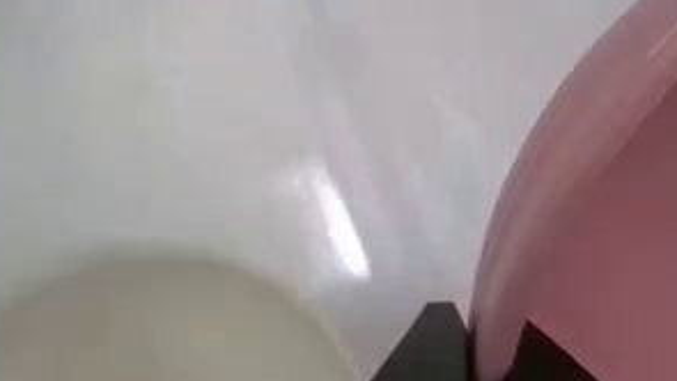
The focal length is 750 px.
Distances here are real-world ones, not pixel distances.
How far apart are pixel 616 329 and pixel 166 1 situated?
1.043 feet

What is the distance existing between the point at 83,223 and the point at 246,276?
76 mm

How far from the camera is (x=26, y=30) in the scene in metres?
0.367

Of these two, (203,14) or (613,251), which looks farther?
(203,14)

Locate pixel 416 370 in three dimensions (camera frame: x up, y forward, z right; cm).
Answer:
(-2.0, 8.1, 0.9)

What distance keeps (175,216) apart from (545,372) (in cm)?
28.6

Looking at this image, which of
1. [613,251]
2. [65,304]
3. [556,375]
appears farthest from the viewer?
[65,304]

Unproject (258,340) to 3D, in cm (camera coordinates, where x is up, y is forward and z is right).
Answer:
(-6.7, 33.5, -3.5)

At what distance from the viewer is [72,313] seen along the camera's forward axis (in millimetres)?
302

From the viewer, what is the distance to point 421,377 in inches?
3.11

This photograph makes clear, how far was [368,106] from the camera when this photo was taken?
1.255 ft

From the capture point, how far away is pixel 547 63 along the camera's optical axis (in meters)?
0.408

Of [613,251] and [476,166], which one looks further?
[476,166]

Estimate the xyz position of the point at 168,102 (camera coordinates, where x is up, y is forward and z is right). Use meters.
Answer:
(0.042, 0.367, -0.081)

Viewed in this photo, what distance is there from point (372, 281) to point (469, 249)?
5.1 cm

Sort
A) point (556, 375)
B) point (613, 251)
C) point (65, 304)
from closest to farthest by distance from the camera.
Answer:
point (556, 375)
point (613, 251)
point (65, 304)

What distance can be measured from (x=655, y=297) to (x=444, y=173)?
258mm

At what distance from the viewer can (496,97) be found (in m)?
0.396

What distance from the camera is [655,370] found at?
0.124 meters

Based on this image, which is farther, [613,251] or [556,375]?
[613,251]

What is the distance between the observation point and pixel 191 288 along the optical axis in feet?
1.086

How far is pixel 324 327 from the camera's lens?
342mm

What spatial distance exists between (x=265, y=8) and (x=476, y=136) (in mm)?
127
